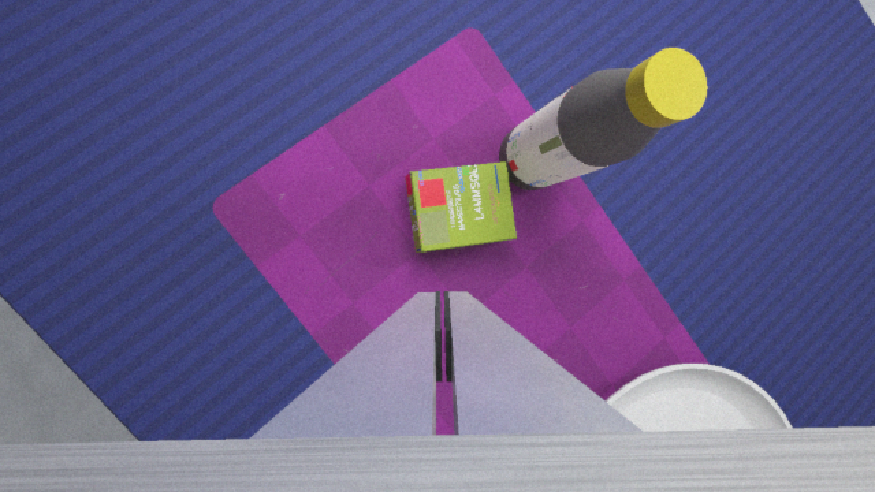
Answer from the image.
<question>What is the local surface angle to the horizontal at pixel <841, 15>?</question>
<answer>Around 0°.</answer>
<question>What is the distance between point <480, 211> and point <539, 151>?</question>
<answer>Around 0.055m.</answer>
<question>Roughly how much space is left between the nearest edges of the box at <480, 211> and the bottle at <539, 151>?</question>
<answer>Around 0.004m.</answer>
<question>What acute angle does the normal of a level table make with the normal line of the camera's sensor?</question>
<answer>Around 13°.</answer>
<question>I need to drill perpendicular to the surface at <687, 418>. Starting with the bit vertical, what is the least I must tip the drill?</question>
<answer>Around 0°.</answer>
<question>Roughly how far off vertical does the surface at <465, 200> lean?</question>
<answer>Around 90°.</answer>
